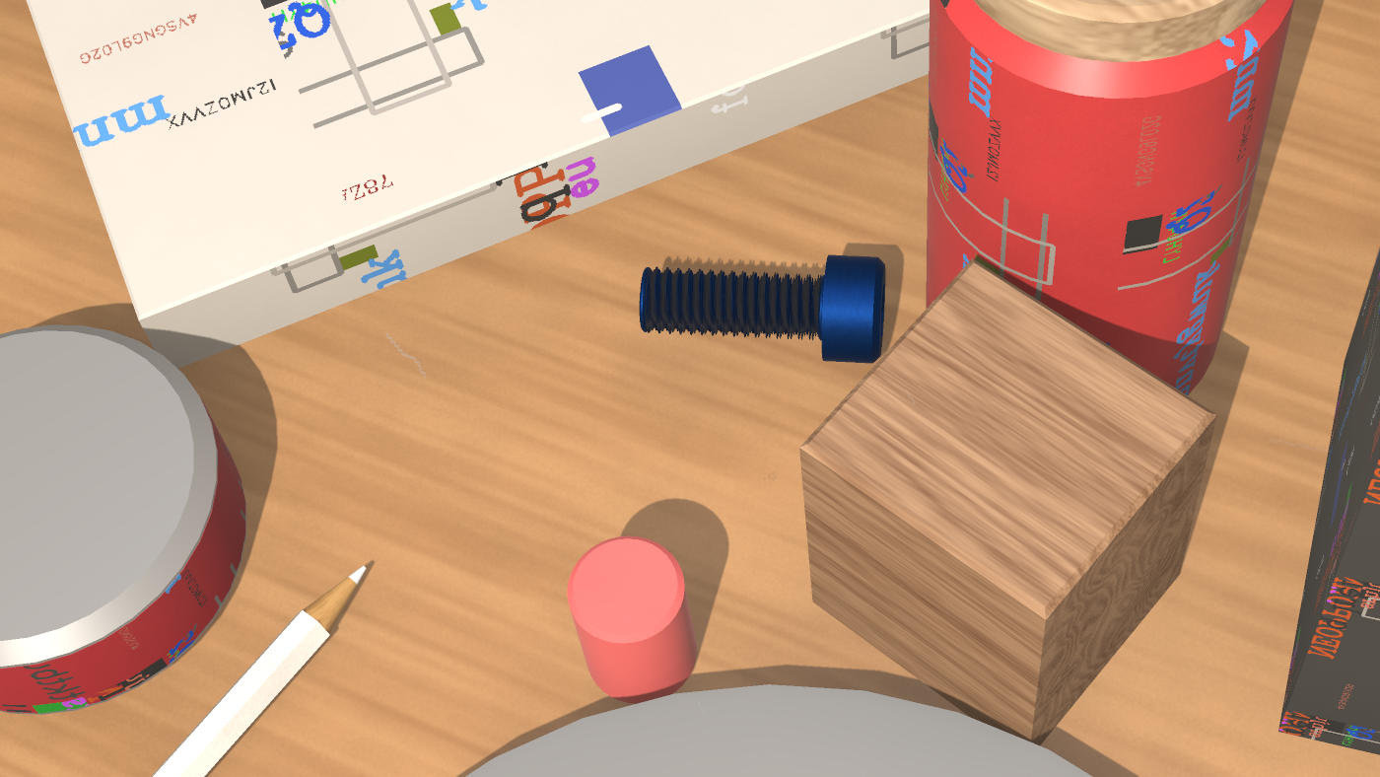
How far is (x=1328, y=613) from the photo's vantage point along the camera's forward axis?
0.440 m

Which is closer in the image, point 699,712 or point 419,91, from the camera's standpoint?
point 699,712

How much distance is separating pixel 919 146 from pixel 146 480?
0.206m

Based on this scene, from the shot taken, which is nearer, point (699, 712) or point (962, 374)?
point (962, 374)

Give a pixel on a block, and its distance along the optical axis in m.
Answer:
[1001, 502], 0.443 m

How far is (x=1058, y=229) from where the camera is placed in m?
0.456

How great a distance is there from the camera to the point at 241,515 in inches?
20.91

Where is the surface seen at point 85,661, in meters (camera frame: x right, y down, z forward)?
(-0.130, 0.058, 0.498)

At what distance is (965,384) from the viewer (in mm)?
457

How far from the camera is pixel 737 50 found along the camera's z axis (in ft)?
1.852

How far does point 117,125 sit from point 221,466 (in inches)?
4.08

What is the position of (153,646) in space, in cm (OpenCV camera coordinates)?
(-11.8, 5.6, 50.8)

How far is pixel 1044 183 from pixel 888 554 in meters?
0.080

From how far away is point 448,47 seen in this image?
0.572 meters

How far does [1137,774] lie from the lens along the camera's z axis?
19.37 inches

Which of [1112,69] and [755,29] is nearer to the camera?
[1112,69]

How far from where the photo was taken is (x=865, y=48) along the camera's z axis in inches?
22.37
